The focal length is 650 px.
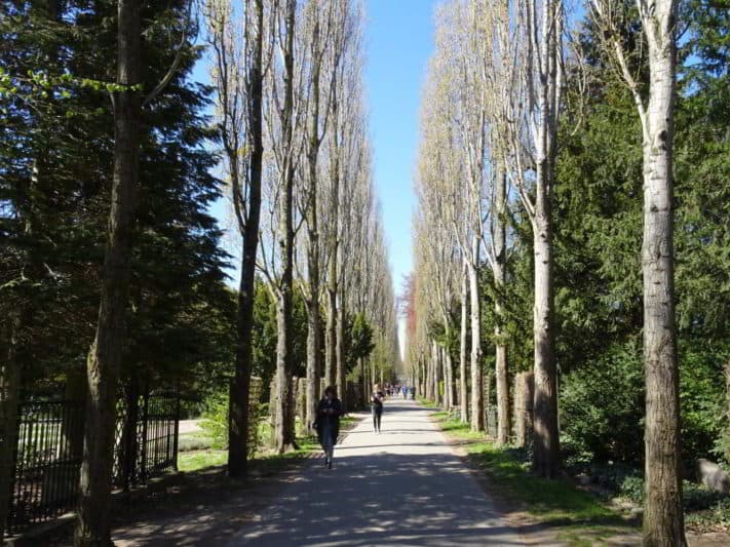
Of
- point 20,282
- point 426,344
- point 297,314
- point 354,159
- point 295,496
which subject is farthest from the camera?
point 426,344

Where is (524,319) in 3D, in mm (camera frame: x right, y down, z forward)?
(4266, 1238, 17309)

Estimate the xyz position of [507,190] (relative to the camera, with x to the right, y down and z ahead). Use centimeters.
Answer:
(459, -267, 2076)

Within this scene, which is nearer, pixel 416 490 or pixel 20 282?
pixel 20 282

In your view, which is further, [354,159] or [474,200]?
[354,159]

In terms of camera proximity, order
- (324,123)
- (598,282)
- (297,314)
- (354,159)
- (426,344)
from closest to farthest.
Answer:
(598,282)
(324,123)
(354,159)
(297,314)
(426,344)

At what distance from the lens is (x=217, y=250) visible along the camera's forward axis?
464 inches

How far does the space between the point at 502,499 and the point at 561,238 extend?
8520 millimetres

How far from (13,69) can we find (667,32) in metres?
8.47

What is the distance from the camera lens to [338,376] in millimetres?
31829

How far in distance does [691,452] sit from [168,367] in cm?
951

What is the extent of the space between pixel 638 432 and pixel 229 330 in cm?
822

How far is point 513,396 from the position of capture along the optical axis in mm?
20146

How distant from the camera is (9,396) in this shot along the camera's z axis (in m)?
6.69

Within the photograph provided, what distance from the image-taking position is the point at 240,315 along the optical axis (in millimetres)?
12927

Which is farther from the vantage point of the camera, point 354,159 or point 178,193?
point 354,159

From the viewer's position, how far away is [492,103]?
15.6 metres

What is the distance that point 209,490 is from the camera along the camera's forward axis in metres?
11.5

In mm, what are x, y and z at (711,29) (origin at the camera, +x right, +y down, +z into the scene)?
(5973, -4217, 11086)

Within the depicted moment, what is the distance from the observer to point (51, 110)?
29.3 ft

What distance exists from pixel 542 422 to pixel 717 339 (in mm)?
3546

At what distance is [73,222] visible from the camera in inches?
390

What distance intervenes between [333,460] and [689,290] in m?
8.78
